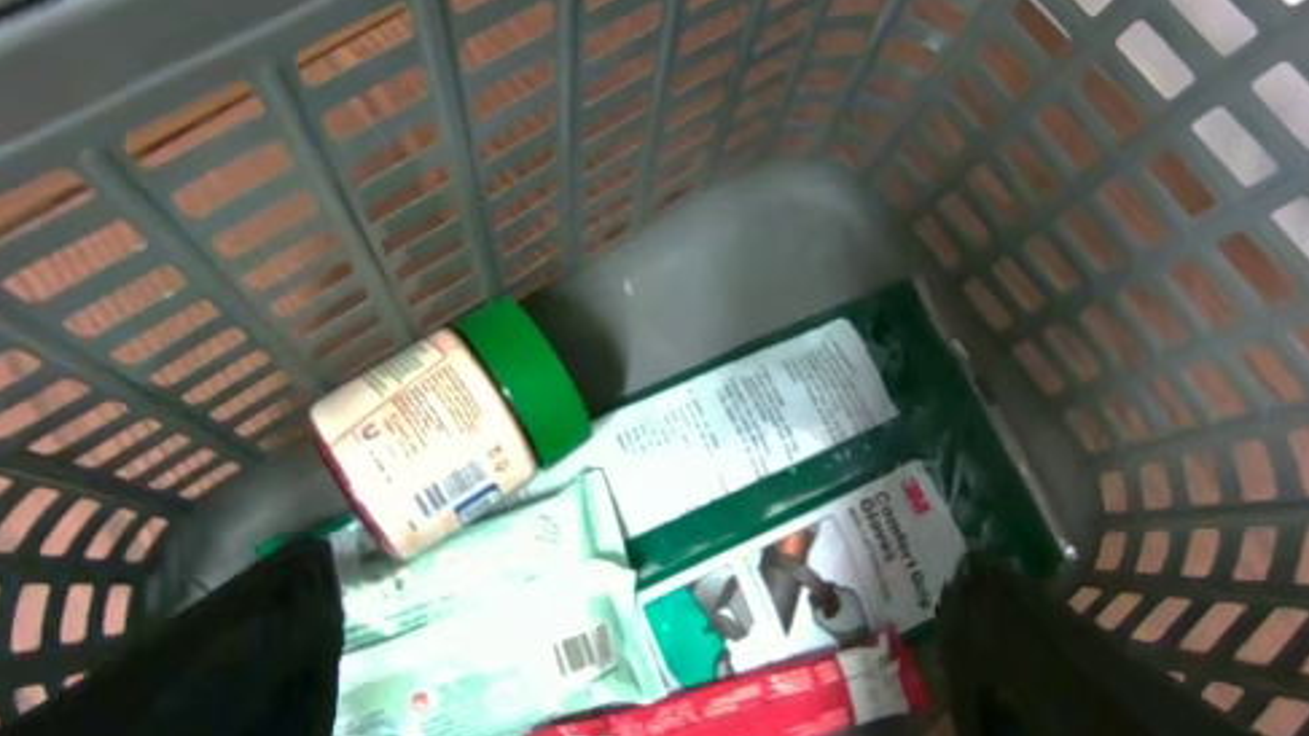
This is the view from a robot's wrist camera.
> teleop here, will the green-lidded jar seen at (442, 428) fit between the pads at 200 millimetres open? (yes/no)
Yes
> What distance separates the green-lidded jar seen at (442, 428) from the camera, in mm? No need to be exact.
296 millimetres
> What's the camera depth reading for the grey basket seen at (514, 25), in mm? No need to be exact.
211 millimetres
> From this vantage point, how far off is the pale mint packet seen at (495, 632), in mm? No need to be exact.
307 millimetres
